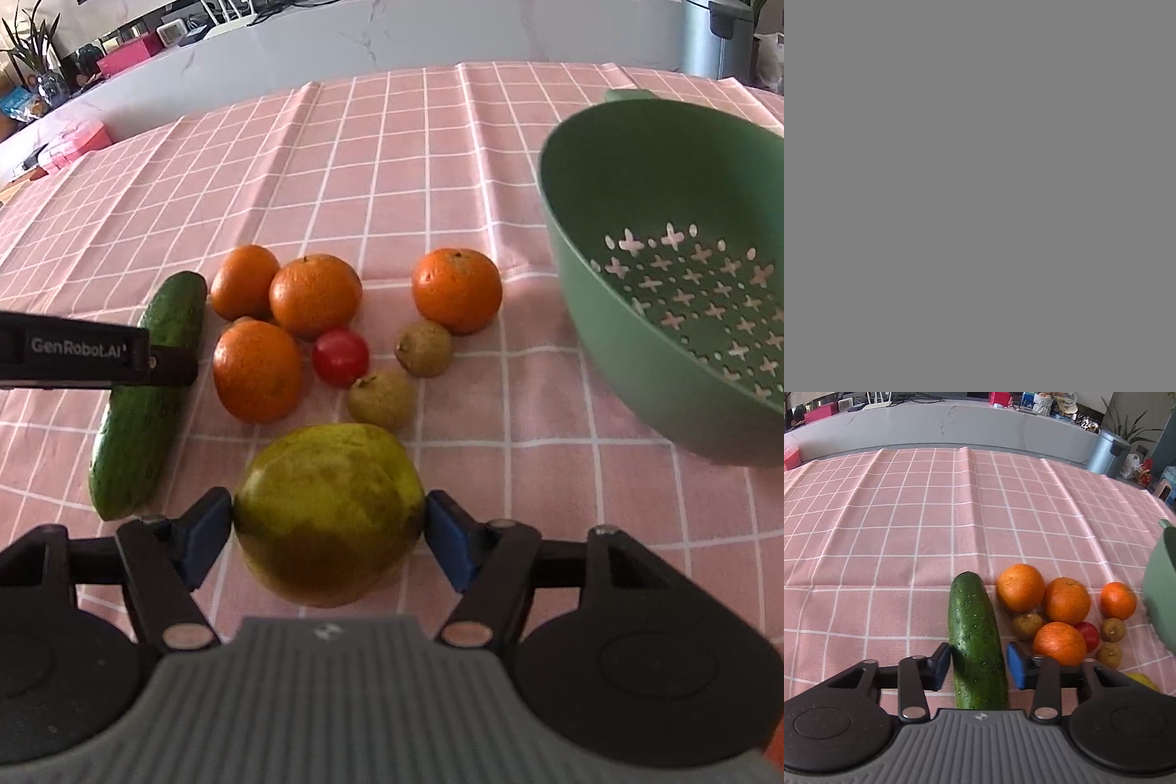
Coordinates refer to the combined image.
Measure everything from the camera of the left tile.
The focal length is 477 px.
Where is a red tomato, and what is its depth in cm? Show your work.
Pixel: (341, 357)
Edge pixels: (318, 375), (364, 339)
Span in the image = √((364 − 318)² + (375 − 339)²) = 58 px
Real span ≈ 2.7 cm
Depth = focal length × real span ÷ span in the image = 477 × 2.7 ÷ 58 = 22.2 cm
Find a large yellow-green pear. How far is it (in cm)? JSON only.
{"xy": [330, 511], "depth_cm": 11.6}
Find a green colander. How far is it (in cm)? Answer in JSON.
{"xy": [711, 290], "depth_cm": 19.5}
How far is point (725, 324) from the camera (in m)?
0.183
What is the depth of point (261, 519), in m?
0.120
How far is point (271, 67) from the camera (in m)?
1.412
